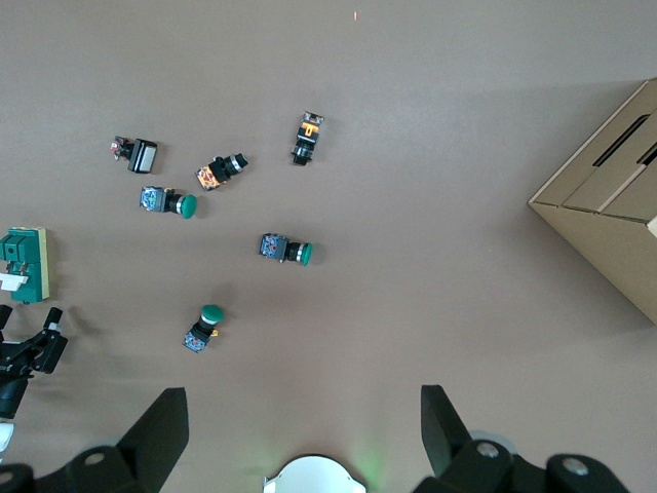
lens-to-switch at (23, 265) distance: 623 millimetres
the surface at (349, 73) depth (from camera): 594 millimetres
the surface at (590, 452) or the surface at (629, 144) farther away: the surface at (590, 452)
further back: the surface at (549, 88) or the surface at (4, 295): the surface at (4, 295)
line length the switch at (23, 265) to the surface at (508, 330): 797 millimetres
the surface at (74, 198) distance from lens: 643 millimetres
